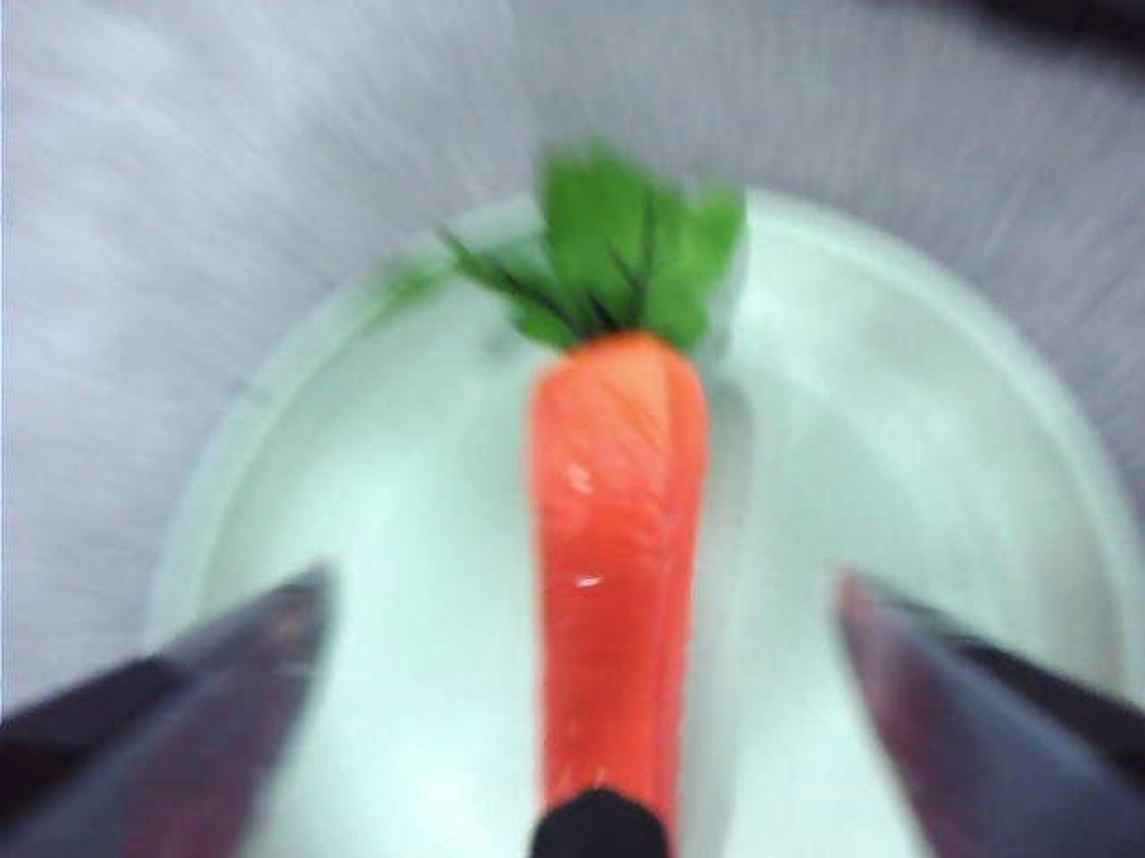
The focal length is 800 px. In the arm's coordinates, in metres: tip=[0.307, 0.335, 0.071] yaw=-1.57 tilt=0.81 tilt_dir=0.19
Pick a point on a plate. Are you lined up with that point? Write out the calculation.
Plate: pixel (897, 438)
Where the gripper would land if lowered vertically: (604, 604)
Gap right in the picture ≈ 0.061 m
Gap up in the picture ≈ 0.039 m
Picture right, in the arm's axes = (cos(yaw), sin(yaw)) = (cos(-1.57), sin(-1.57)) = (0.001, -1.000)
Picture up, in the arm's axes = (-sin(yaw), cos(yaw)) = (1.000, 0.001)
Move = gap right × picture right + gap up × picture up = 0.061 × (0.001, -1.000) + 0.039 × (1.000, 0.001) = (0.039, -0.061) m
New position = tip + move = (0.307, 0.335) + (0.039, -0.061) = (0.346, 0.274) m
Distance to move = √(0.039² + (-0.061)²) = 0.072 m
Lined up (within 0.02 m)? 0.072 ≥ 0.02, so no
